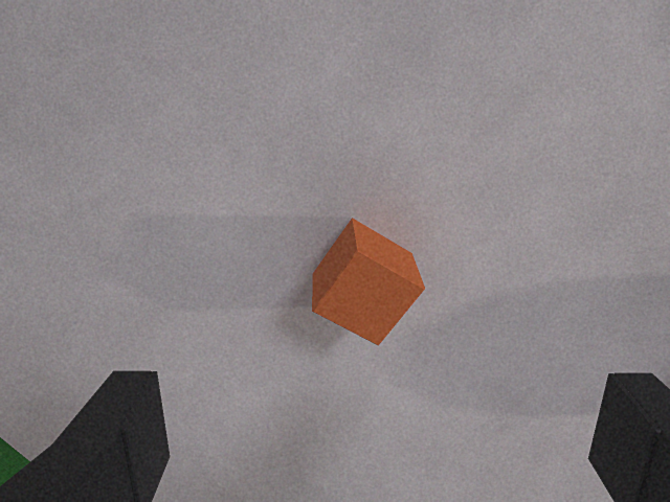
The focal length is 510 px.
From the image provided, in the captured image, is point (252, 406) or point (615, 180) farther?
point (252, 406)

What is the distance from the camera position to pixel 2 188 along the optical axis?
183mm

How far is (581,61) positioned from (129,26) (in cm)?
14.6

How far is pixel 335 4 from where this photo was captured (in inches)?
6.31

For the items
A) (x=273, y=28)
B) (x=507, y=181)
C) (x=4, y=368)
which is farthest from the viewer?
(x=4, y=368)

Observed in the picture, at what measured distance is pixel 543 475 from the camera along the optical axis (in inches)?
10.09

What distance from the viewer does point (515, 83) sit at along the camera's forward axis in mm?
173

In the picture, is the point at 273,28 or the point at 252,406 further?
the point at 252,406

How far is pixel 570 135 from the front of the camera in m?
0.18

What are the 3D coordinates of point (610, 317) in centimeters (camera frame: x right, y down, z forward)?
(11.6, 2.8, 21.6)

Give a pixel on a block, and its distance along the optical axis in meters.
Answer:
(365, 282), 0.172 meters

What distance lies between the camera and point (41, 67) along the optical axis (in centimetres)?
16.6

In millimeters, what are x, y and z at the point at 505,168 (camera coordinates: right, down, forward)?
(61, -30, 186)

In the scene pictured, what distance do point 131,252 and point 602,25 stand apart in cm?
18.1

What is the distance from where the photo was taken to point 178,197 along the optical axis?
18.6 centimetres

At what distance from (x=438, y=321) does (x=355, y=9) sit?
0.12m

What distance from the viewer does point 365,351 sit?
0.22m

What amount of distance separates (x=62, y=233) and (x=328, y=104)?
4.31 inches
